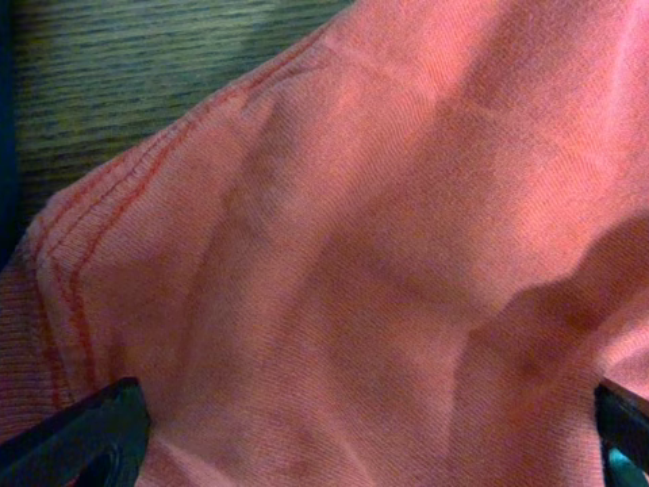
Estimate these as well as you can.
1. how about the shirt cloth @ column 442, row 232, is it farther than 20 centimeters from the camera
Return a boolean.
False
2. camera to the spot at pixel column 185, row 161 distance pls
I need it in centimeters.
Looks like 10.3 centimeters.
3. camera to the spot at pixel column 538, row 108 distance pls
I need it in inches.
That's 3.7 inches.
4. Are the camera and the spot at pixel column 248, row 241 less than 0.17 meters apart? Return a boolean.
True
